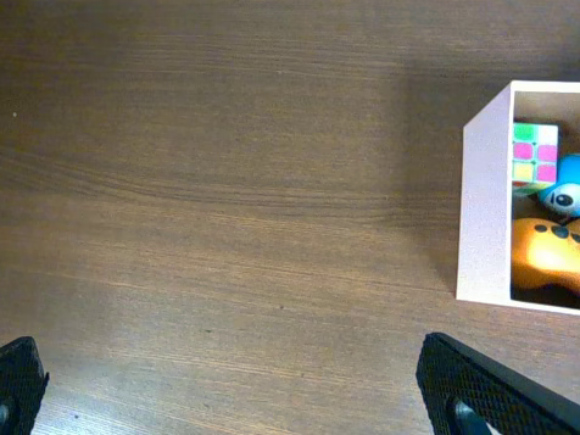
Operator: From the tips of the fingers, how far is it to the yellow toy at (568, 257)? I need it in m. Tell me briefly.
Robot: Something like 0.367 m.
Operator: From the tips of the fingers, how far is it to the multicoloured block at (535, 137)? I need it in m. Tell me briefly.
Robot: Something like 0.398 m.
